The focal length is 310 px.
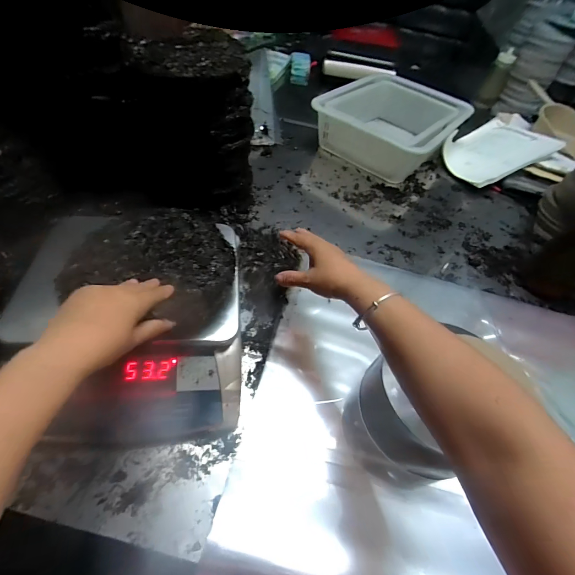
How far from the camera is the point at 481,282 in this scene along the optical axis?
0.673 metres

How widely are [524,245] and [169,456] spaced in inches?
33.86

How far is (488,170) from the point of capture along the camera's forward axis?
2.866 ft

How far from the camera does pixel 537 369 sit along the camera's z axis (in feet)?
1.810

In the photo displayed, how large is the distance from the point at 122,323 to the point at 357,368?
0.364 meters

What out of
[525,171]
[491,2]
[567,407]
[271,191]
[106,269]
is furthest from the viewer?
[491,2]

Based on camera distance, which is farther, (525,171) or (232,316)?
(525,171)

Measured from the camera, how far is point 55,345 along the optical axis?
0.852ft

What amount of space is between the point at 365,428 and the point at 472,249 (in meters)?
0.503

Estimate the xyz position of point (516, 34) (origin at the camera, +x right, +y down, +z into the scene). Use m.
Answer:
(0.847, -0.936, 1.157)

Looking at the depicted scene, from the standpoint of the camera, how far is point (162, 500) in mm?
380

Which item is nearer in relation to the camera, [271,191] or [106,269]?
[106,269]

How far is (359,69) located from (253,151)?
694mm

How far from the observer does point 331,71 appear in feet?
3.930

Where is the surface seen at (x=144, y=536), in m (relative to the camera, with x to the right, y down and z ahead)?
(-0.165, 0.287, 0.360)

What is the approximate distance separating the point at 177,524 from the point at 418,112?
130.8cm

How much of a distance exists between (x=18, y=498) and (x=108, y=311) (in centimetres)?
28.8

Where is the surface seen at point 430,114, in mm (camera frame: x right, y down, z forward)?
(494, -597, 1080)

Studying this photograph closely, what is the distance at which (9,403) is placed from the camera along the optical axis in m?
0.228

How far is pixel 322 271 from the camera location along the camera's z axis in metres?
0.383

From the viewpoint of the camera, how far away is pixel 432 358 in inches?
10.85

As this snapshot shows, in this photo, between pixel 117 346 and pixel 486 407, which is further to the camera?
pixel 117 346

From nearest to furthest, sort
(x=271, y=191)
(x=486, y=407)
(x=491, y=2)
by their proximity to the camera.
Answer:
(x=486, y=407) < (x=271, y=191) < (x=491, y=2)
